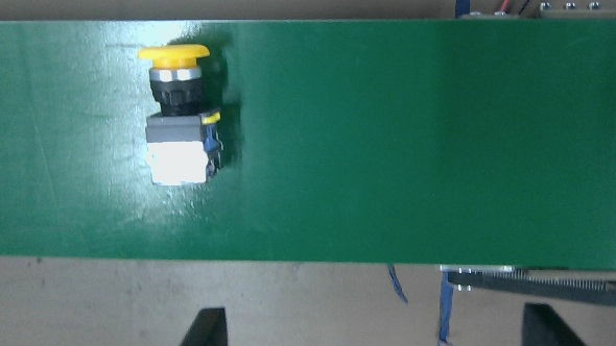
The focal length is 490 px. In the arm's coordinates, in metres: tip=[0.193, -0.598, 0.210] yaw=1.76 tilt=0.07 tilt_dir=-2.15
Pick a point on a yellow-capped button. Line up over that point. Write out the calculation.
Yellow-capped button: pixel (172, 55)
Where the gripper would land: (367, 218)
Offset right in the picture ≈ -0.109 m
Offset up in the picture ≈ 0.102 m
Picture right, in the arm's axes = (cos(yaw), sin(yaw)) = (cos(1.76), sin(1.76)) = (-0.188, 0.982)
Picture up, in the arm's axes = (-sin(yaw), cos(yaw)) = (-0.982, -0.188)
Move = offset right × picture right + offset up × picture up = -0.109 × (-0.188, 0.982) + 0.102 × (-0.982, -0.188) = (-0.080, -0.126) m
Target = tip + move = (0.193, -0.598) + (-0.080, -0.126) = (0.113, -0.724) m
Length of the move = √((-0.080)² + (-0.126)²) = 0.149 m
Lined up to begin with (within 0.02 m)? 0.149 ≥ 0.02, so no
